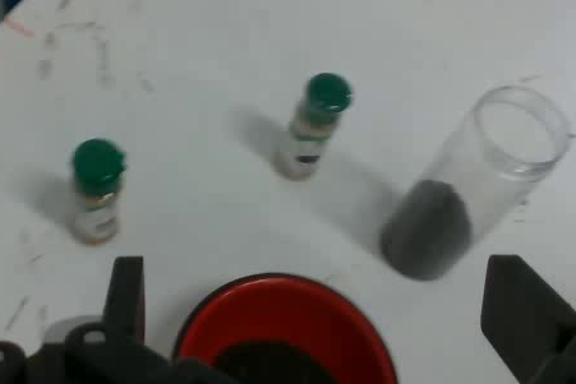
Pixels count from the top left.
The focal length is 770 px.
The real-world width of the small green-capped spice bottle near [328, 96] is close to 3.3cm.
